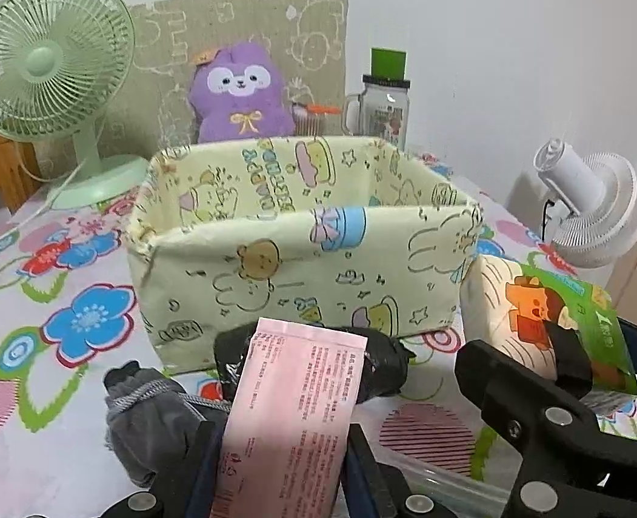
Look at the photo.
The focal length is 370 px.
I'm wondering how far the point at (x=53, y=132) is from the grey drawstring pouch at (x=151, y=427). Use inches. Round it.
The point at (x=53, y=132) lies at a distance from the grey drawstring pouch at (x=151, y=427) of about 16 inches.
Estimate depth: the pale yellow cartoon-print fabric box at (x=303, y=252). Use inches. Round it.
From the viewpoint of this photo, the pale yellow cartoon-print fabric box at (x=303, y=252) is 7 inches away.
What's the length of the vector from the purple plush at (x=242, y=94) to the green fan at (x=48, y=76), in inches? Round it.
The distance of the purple plush at (x=242, y=94) from the green fan at (x=48, y=76) is about 10 inches.
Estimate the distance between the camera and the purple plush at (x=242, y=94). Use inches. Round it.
The estimated depth of the purple plush at (x=242, y=94) from the camera is 19 inches.
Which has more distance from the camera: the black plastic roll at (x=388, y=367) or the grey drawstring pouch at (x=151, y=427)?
Of the grey drawstring pouch at (x=151, y=427) and the black plastic roll at (x=388, y=367), the one sitting further away is the black plastic roll.
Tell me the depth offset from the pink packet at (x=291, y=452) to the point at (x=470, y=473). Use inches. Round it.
The point at (x=470, y=473) is farther from the camera than the pink packet at (x=291, y=452) by 3 inches.
